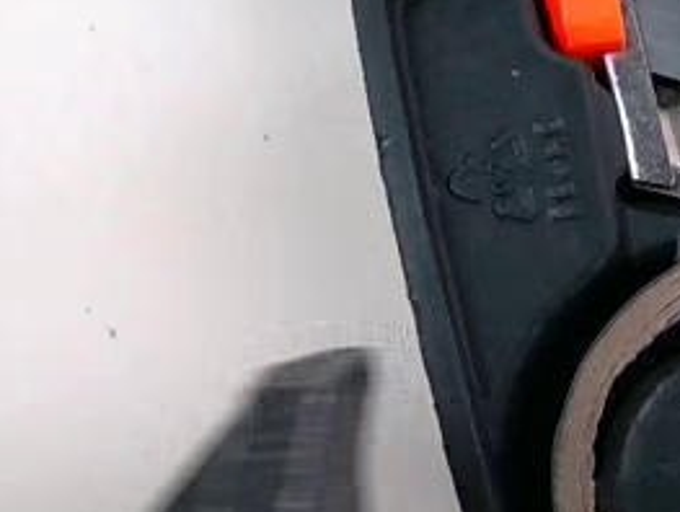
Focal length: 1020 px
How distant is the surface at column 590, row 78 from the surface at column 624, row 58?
0.5 cm
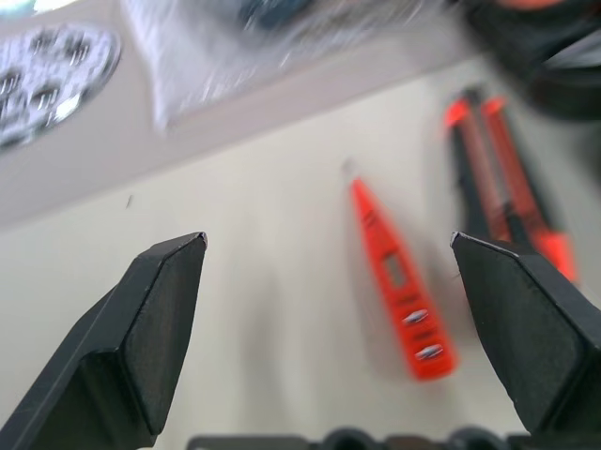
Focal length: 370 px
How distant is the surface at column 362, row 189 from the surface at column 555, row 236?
9.0 cm
